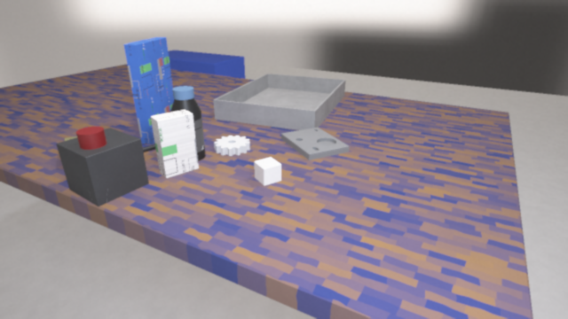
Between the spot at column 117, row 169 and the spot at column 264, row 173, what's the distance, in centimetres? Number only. 18.4
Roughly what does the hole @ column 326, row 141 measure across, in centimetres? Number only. 3.3
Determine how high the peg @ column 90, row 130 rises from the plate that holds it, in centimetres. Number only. 1.9
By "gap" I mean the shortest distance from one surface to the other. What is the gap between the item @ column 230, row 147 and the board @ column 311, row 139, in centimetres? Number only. 6.3
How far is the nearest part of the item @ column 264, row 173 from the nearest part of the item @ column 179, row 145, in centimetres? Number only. 9.0
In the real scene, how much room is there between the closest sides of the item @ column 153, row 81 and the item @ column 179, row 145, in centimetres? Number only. 11.0
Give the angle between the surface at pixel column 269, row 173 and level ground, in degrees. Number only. 90
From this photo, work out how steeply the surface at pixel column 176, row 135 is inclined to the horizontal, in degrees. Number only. 90
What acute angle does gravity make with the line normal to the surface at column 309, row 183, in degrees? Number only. 0
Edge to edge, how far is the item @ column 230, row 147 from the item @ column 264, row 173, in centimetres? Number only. 8.3
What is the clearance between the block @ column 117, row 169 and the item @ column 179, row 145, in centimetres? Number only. 2.4
